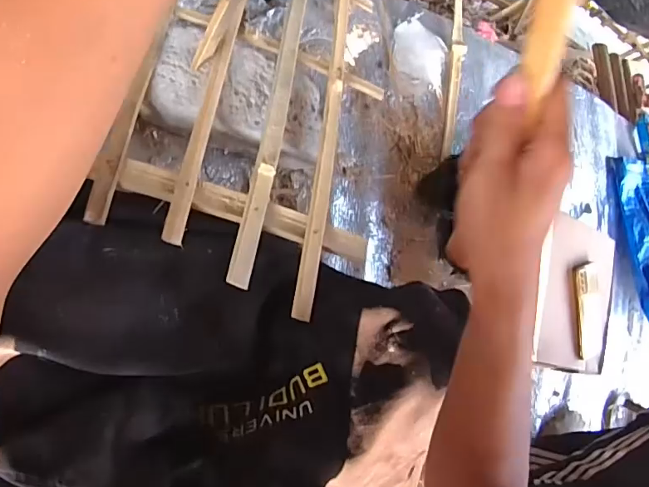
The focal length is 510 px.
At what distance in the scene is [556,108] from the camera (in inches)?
9.87

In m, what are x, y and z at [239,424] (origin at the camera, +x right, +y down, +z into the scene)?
(-0.085, 0.195, 0.522)

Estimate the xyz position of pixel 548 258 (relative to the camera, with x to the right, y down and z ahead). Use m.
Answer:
(0.375, 0.020, 0.788)

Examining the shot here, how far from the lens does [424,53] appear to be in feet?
2.754

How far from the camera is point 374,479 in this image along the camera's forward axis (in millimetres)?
495

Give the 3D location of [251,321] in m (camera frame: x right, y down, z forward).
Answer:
(-0.072, 0.077, 0.504)

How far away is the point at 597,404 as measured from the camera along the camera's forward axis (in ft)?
3.330

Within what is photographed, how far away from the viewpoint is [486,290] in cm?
29.2

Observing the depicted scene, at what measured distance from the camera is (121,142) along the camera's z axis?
471mm

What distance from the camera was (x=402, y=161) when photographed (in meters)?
0.783

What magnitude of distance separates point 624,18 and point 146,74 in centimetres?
153.9

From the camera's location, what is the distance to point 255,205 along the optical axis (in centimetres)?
53.3

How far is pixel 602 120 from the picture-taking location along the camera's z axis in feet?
3.616

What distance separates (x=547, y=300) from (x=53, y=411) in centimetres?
71.9
